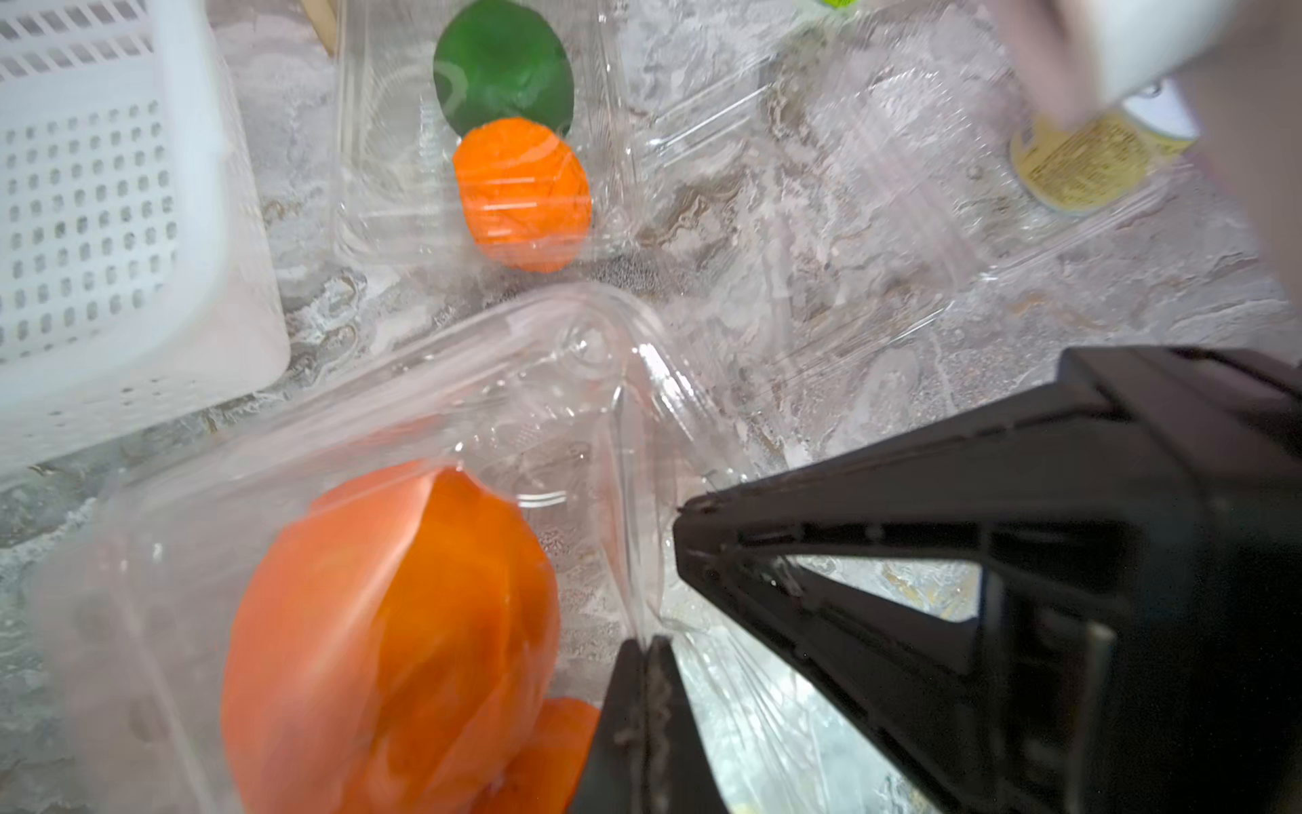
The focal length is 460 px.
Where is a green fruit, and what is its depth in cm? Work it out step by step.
Pixel: (504, 74)
Opposite edges: (433, 68), (570, 67)
Size in pixels = sqrt((570 - 433)^2 + (68 - 67)^2) = 137 px
Actual size ≈ 6.9 cm
Depth = focal length * actual size / size in pixels = 460 * 6.9 / 137 = 23.2 cm
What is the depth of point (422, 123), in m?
0.278
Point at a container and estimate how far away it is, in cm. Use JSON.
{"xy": [400, 218], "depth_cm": 25.9}
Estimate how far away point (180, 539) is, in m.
0.205
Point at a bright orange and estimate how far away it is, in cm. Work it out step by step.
Pixel: (526, 199)
Opposite edges: (463, 208), (587, 183)
Size in pixels = sqrt((587 - 463)^2 + (208 - 183)^2) = 126 px
Actual size ≈ 5.8 cm
Depth = focal length * actual size / size in pixels = 460 * 5.8 / 126 = 21.2 cm
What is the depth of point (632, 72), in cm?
30.5
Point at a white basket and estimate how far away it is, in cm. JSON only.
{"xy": [142, 323], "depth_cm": 12.5}
